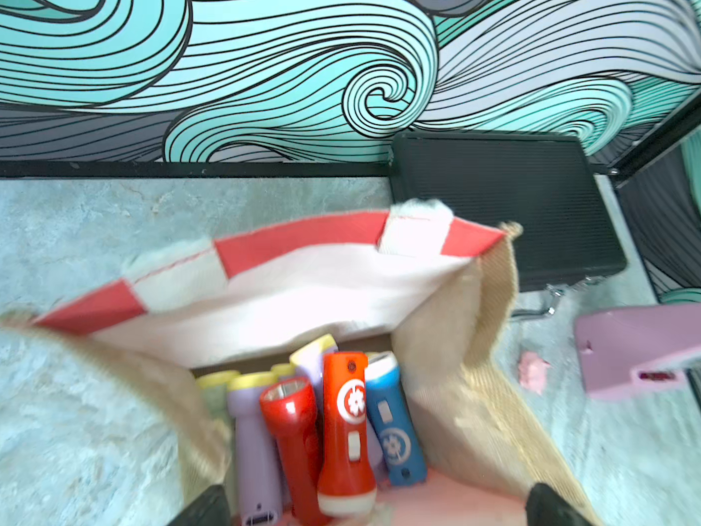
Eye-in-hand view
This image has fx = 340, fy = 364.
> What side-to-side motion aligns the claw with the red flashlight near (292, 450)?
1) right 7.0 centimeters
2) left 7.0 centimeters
2) left 7.0 centimeters
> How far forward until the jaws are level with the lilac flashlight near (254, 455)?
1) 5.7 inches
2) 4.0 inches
1) 5.7 inches
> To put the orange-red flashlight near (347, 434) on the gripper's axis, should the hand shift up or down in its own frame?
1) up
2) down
2) down
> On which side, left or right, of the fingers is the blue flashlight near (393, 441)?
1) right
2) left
1) right
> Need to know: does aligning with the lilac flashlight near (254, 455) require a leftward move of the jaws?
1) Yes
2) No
1) Yes
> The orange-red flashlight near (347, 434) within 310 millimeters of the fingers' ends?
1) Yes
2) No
1) Yes
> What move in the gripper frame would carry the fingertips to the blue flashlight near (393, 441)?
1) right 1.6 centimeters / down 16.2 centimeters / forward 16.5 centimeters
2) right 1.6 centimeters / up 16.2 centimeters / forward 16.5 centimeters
1) right 1.6 centimeters / down 16.2 centimeters / forward 16.5 centimeters
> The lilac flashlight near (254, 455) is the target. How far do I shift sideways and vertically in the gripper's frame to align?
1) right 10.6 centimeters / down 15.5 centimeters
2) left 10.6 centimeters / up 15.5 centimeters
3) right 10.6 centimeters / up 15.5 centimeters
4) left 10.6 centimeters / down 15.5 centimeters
4) left 10.6 centimeters / down 15.5 centimeters
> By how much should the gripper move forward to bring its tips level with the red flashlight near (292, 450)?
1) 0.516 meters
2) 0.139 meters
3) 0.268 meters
2) 0.139 meters
